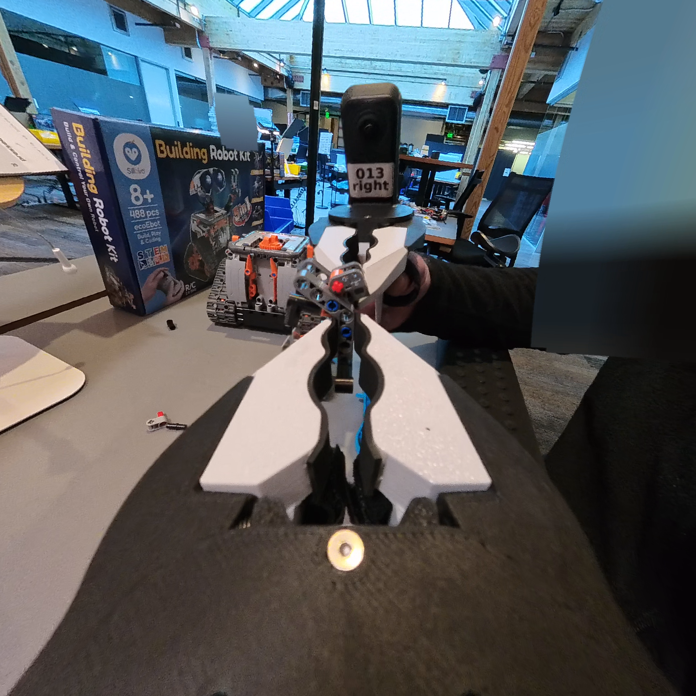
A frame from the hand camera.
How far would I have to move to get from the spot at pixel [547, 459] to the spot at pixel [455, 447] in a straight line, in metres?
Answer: Just about 0.309 m.
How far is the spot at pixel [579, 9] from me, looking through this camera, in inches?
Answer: It's 173.0 in away.
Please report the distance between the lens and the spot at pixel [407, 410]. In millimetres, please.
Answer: Close to 81 mm.
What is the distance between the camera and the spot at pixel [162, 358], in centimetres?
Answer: It's about 34.0 cm away.
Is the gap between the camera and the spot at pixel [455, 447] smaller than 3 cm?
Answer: No
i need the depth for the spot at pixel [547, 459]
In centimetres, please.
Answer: Roughly 30.4 cm from the viewpoint.
